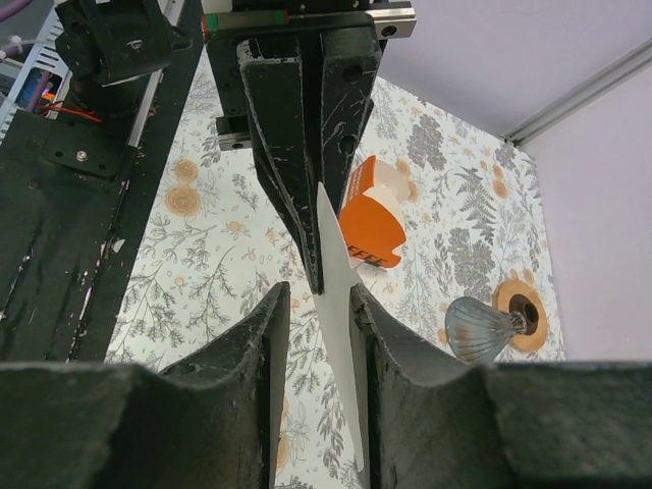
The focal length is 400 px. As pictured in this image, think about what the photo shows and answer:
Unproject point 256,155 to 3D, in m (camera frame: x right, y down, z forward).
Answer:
(-0.036, -0.047, 0.209)

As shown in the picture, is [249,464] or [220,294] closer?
[249,464]

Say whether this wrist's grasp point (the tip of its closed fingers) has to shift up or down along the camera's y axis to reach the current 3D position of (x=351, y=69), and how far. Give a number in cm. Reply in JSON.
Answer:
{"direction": "up", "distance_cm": 8.2}

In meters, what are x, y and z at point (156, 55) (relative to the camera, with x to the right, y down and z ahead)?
(-0.157, -0.178, 0.370)

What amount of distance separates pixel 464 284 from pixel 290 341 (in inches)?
12.40

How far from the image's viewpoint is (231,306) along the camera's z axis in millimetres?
448

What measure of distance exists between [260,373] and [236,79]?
0.406 feet

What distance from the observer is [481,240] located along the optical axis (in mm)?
692

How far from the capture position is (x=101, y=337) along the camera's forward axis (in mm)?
380

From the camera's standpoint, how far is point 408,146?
683 millimetres

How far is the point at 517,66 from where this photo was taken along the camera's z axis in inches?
29.40

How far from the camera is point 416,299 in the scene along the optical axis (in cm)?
57.8

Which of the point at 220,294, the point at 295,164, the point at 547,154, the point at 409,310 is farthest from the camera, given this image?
the point at 547,154

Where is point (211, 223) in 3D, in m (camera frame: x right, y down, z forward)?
(-0.133, -0.026, 0.469)

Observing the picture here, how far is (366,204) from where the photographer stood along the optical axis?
1.421 ft

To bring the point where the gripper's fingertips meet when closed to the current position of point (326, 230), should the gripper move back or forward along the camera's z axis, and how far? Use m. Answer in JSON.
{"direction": "forward", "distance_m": 0.039}

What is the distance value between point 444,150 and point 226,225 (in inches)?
17.60

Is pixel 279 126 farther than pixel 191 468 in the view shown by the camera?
Yes

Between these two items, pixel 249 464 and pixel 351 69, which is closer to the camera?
pixel 249 464

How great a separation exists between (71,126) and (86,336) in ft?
0.724

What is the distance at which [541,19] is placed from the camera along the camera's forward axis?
2.167 ft

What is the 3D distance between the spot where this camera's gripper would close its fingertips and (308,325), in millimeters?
344

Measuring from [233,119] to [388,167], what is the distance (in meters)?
0.284

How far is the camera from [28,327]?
1.152 feet

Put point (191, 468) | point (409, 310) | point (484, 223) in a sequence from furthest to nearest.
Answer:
point (484, 223) → point (409, 310) → point (191, 468)

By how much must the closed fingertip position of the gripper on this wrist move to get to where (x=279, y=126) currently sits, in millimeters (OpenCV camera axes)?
(-16, -65, 8)

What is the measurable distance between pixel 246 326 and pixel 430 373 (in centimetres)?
5.0
